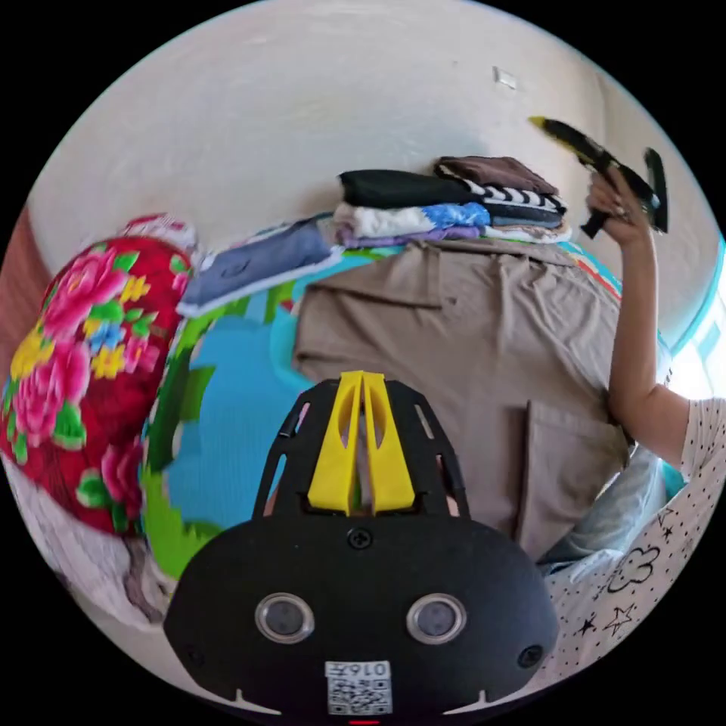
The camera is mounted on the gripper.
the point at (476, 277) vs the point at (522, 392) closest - the point at (522, 392)
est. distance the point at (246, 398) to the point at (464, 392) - 356mm
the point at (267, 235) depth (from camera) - 749mm
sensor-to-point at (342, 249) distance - 571mm
